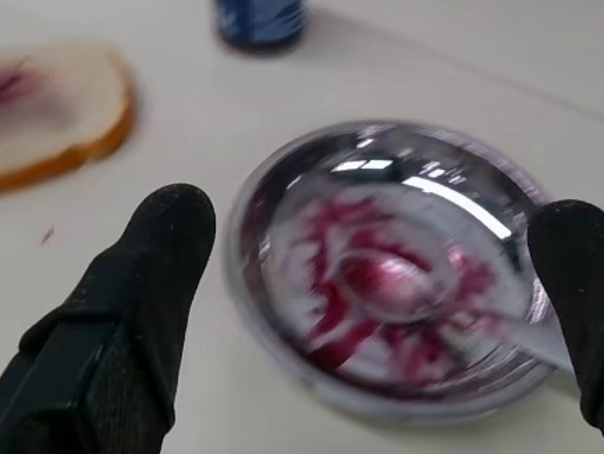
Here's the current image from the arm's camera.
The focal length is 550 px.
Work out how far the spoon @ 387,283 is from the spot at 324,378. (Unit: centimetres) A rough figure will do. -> 5
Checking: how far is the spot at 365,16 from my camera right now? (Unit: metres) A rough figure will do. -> 0.35
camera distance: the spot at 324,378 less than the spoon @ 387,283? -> yep
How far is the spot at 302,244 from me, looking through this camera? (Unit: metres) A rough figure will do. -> 0.23
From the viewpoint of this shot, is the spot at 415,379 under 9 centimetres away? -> nope
